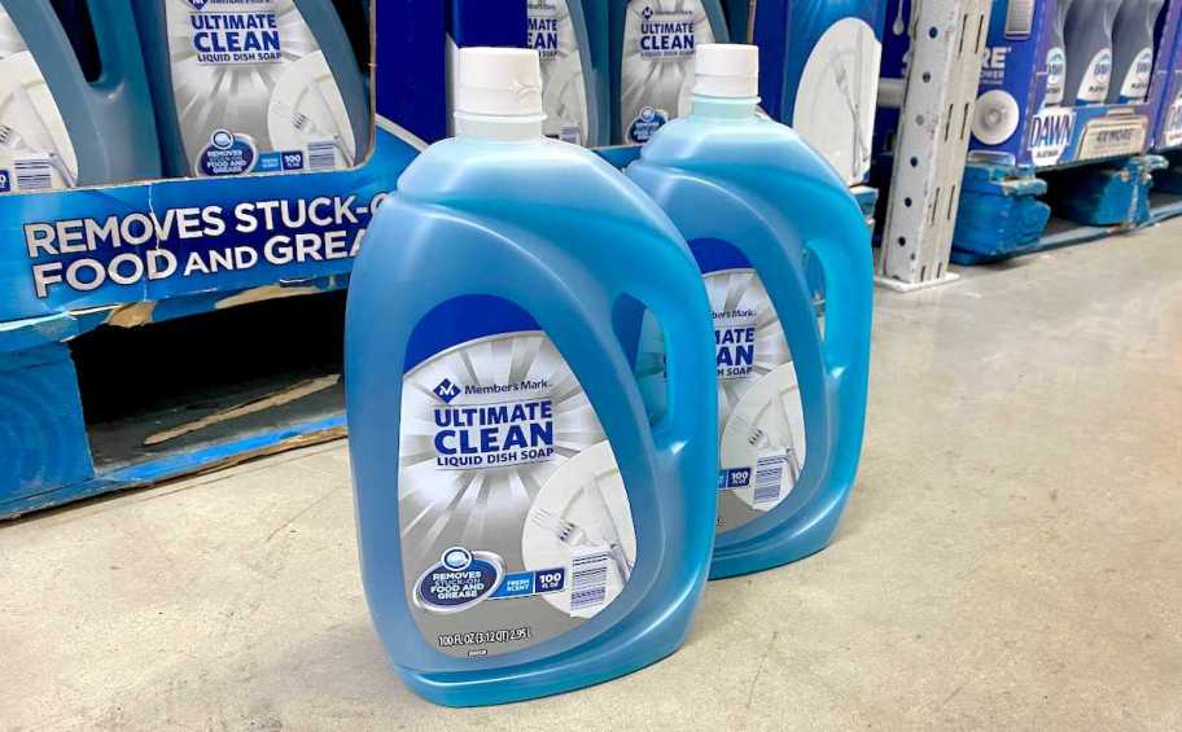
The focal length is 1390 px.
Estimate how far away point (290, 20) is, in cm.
88.6
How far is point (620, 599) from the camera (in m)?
0.684
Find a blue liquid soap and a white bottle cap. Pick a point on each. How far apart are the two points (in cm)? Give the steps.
Blue liquid soap: pixel (522, 411), depth ≈ 64.2 cm
White bottle cap: pixel (499, 83), depth ≈ 61.1 cm
Offset across the image ≈ 14.6 cm
Depth offset = 64.2 − 61.1 = 3.1 cm
Distance = √(offset across the image² + depth offset²) = √(14.6² + 3.1²) = 14.9 cm
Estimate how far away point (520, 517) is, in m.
0.655
